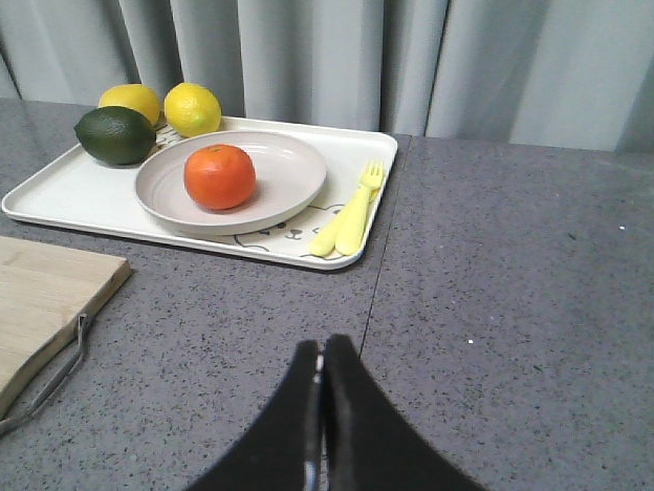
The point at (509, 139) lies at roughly 67.0cm from the camera.
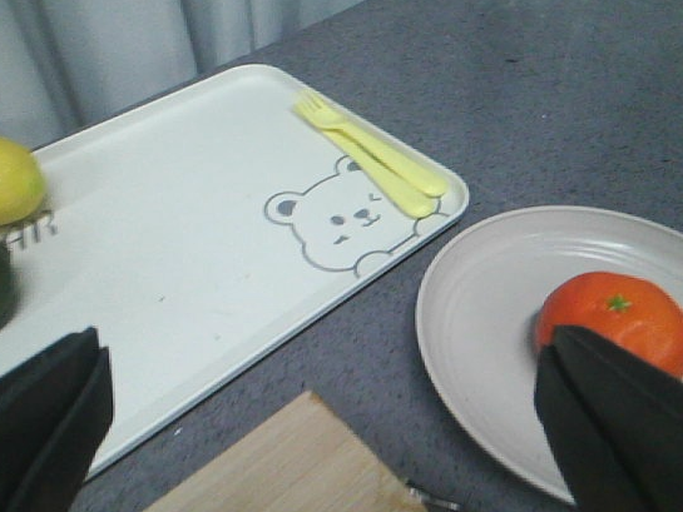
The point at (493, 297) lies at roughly 37.7cm from the camera.
